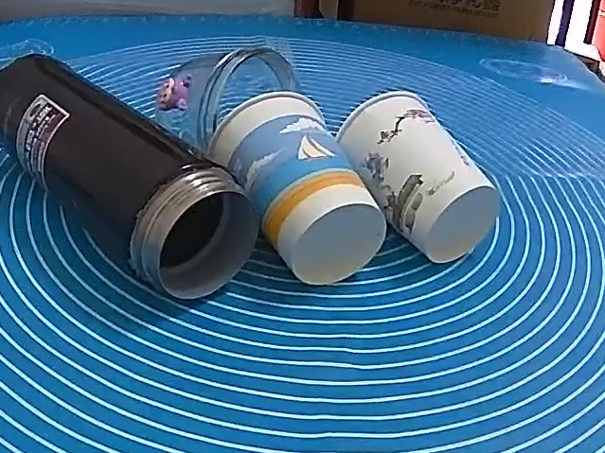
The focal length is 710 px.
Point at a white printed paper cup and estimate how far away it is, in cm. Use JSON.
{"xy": [418, 175], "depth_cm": 32.8}
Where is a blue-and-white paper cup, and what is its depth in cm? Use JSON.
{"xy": [295, 180], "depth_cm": 31.4}
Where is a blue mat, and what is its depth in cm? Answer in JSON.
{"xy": [196, 416], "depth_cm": 27.3}
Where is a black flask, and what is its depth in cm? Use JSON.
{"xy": [115, 175], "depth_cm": 30.8}
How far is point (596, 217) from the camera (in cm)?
38.9
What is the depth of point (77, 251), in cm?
35.5
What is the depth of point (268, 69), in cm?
36.4
